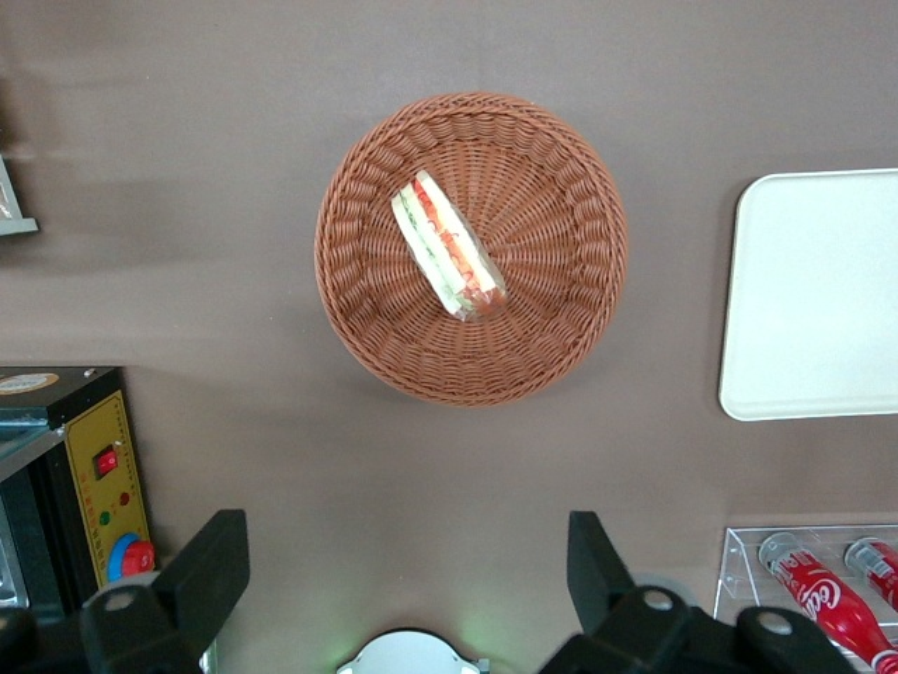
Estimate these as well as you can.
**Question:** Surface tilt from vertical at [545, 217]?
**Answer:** 88 degrees

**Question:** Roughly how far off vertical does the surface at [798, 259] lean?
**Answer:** 90 degrees

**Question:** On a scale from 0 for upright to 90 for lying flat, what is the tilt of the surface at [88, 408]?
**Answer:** 0 degrees

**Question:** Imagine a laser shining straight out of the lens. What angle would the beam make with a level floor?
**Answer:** 74 degrees

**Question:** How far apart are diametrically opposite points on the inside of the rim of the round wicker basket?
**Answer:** 27.4 centimetres

